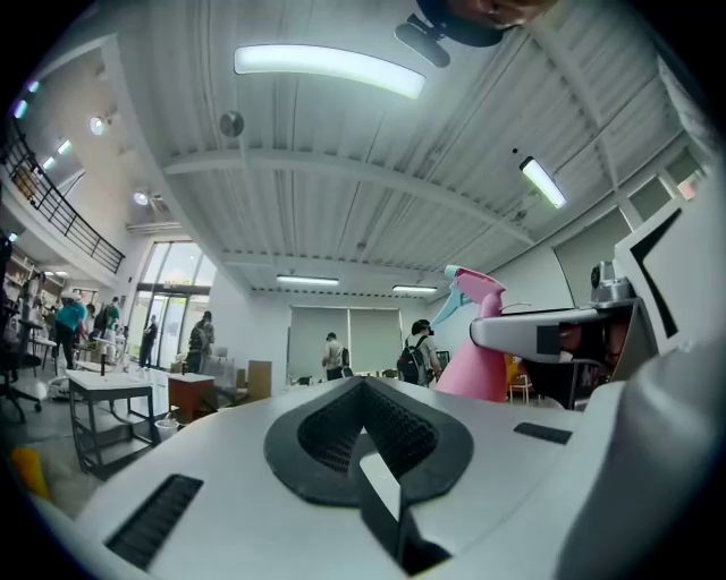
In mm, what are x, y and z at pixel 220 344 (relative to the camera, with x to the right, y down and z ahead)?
(-3734, 1433, 3610)

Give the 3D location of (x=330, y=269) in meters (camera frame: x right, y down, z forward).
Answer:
(-0.629, -0.416, 3.253)

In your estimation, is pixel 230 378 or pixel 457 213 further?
pixel 230 378

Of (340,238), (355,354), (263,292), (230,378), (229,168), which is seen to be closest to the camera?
(229,168)

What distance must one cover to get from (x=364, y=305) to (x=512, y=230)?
14.040ft

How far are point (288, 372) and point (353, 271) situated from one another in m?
3.330

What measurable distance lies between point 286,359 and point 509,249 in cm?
598.6

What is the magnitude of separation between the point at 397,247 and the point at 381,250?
296 millimetres

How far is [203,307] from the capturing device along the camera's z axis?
3.825 meters

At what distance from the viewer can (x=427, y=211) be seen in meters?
2.150

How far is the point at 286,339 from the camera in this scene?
4.365m

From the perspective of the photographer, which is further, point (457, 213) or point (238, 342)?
point (238, 342)

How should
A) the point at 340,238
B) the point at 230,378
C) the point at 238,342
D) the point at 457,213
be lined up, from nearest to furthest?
1. the point at 457,213
2. the point at 340,238
3. the point at 230,378
4. the point at 238,342

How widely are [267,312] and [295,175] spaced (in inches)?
152.53

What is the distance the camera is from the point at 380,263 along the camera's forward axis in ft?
11.536

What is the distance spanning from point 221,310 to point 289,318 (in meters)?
1.936

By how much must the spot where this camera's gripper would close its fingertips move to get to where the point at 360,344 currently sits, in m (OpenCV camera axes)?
(-0.103, 1.645, 5.057)

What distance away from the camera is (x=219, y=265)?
103.07 inches

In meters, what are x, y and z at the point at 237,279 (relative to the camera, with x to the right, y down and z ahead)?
(-2.844, -0.256, 3.370)

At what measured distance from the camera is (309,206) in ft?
6.643

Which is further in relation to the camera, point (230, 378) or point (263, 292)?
point (263, 292)

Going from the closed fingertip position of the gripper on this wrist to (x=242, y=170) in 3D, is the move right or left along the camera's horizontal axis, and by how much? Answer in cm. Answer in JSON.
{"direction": "left", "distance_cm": 129.6}

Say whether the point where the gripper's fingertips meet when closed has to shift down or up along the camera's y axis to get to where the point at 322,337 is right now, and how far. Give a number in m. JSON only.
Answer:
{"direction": "down", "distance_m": 1.326}

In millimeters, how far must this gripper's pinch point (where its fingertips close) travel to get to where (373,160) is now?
1941

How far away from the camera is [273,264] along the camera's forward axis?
9.453ft

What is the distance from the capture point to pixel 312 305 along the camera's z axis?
192.57 inches

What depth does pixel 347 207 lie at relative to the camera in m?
2.085
